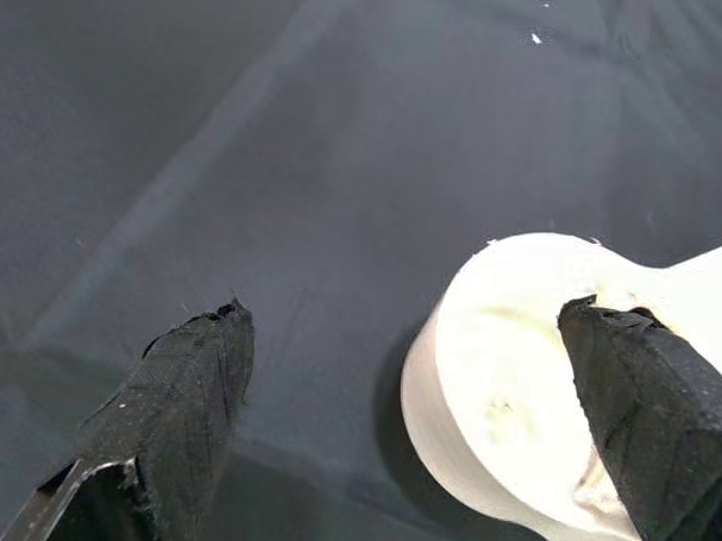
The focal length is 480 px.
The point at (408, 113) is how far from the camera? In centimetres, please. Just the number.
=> 29.4
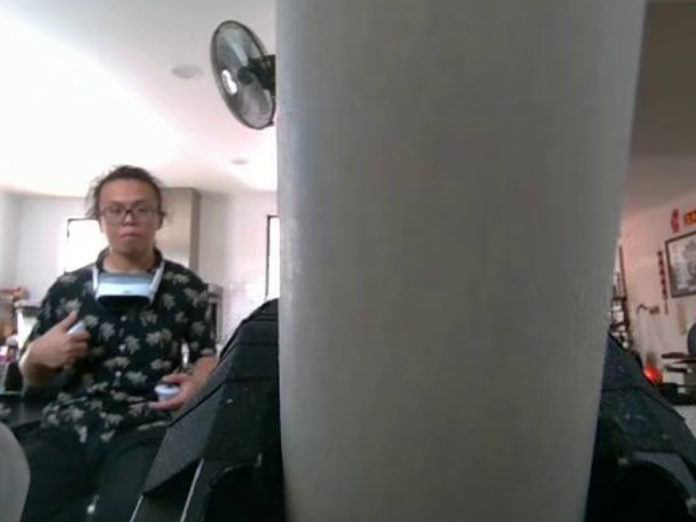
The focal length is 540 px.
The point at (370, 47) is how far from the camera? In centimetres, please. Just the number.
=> 5.3
